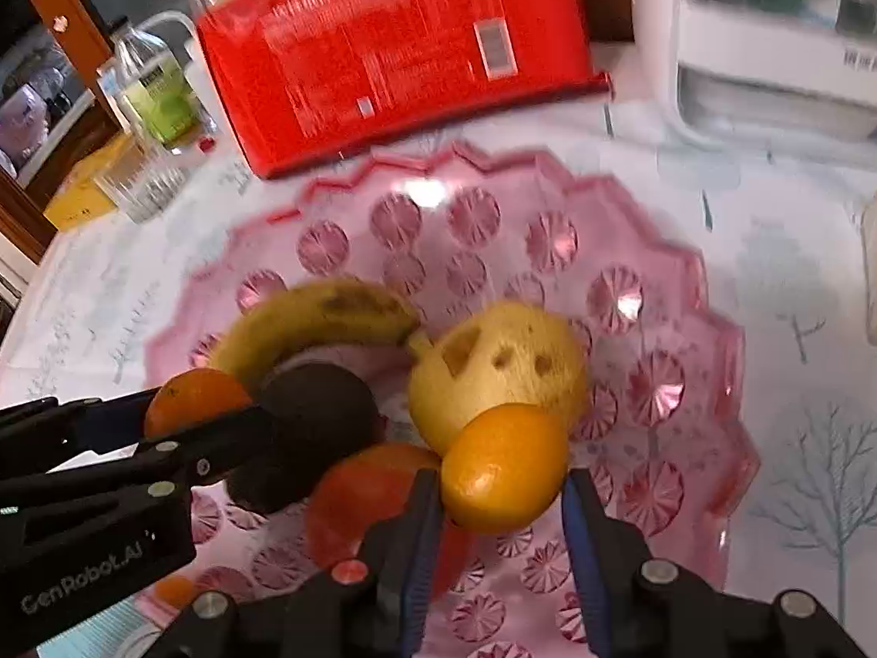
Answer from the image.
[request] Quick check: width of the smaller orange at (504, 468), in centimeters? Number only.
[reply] 3.2
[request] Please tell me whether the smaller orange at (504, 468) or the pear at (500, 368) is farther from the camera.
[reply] pear
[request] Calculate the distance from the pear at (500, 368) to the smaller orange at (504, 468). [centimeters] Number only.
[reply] 5.5
